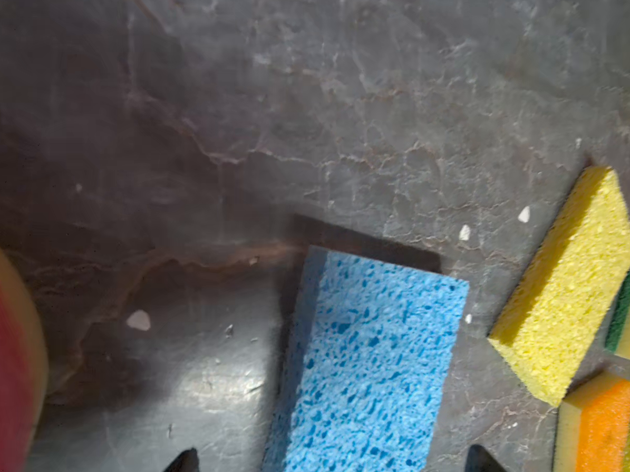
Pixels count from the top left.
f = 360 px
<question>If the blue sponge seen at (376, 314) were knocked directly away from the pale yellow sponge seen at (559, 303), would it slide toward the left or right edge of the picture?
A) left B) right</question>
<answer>A) left</answer>
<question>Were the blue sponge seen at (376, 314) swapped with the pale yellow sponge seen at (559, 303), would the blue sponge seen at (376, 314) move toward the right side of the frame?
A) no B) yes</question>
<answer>B) yes</answer>
